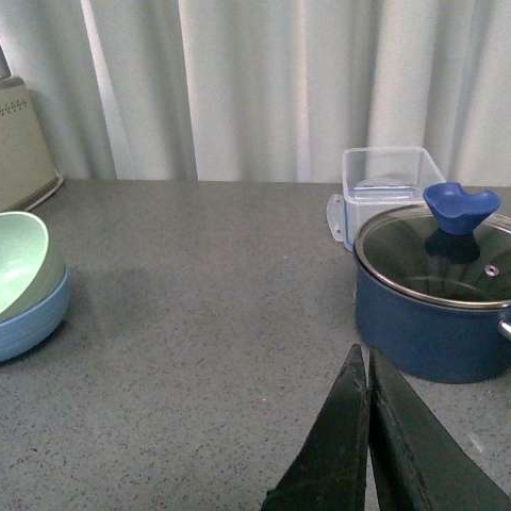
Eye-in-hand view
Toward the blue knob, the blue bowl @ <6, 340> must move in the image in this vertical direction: up.
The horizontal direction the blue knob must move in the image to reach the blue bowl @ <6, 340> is left.
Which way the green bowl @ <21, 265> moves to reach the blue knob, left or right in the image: right.
